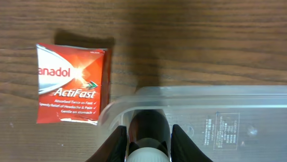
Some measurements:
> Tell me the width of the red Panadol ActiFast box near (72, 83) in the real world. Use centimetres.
Approximately 6.3 centimetres
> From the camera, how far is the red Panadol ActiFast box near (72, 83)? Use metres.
Approximately 0.143 metres
